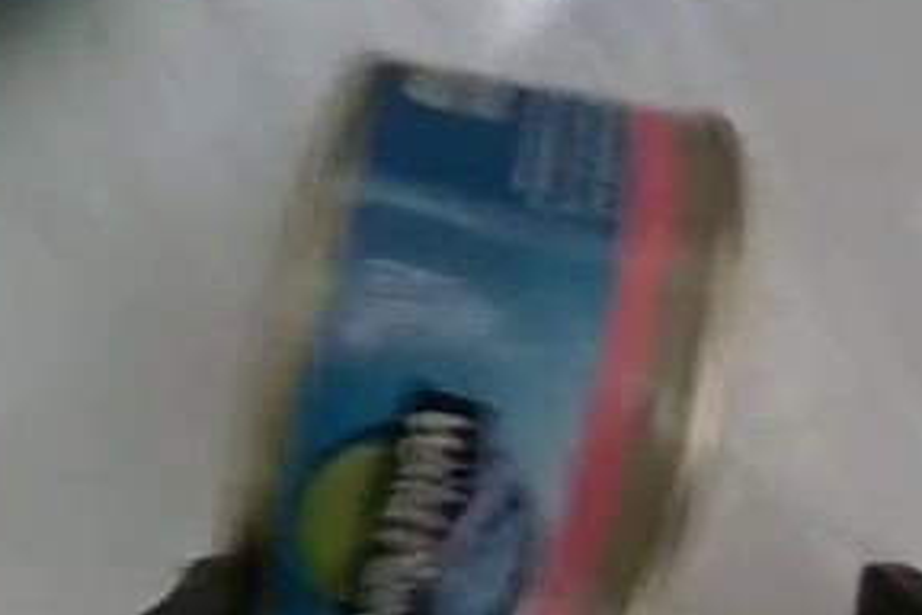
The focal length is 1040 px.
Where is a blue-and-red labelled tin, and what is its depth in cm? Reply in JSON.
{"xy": [513, 261], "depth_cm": 10.1}
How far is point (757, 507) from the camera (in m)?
0.19
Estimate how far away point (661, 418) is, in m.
0.10
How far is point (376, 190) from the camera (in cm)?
10.3
